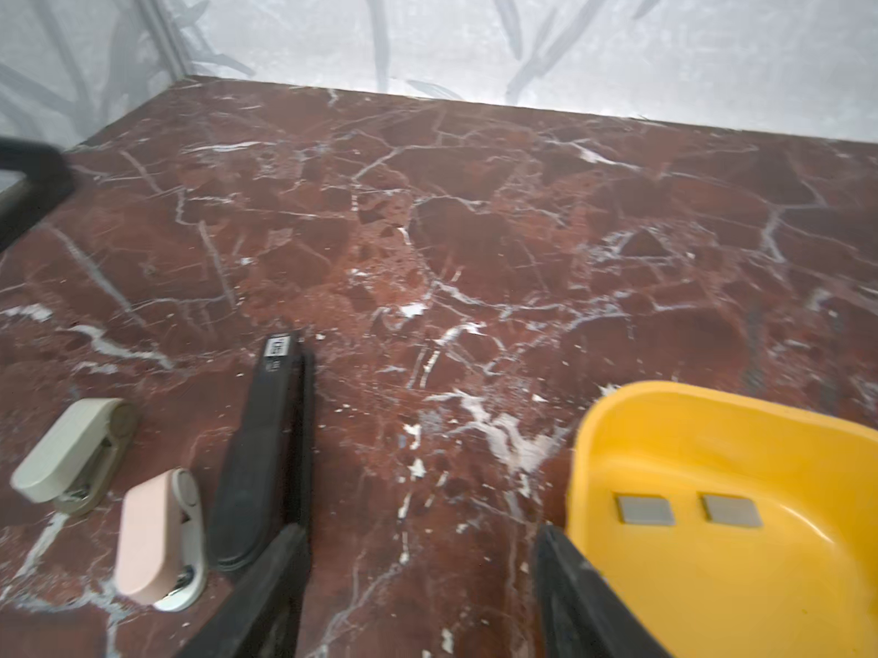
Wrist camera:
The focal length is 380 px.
(1) Depth to the yellow tray at 830,571, please. Answer in mm. Just the number.
Solution: 186
(2) How far forward along the gripper's pointing direction does the stapler at 70,465 sit relative to the gripper's fingertips (mm)? Just the number.
Solution: 101
(3) What would it take, sideways and vertically, for the arm to point at the yellow tray at 830,571 (mm)? Just the number. Count left and down as positive.
Solution: -208, +97
(4) Which way must you shift to be aligned with the stapler at 70,465: left or right?
Solution: left
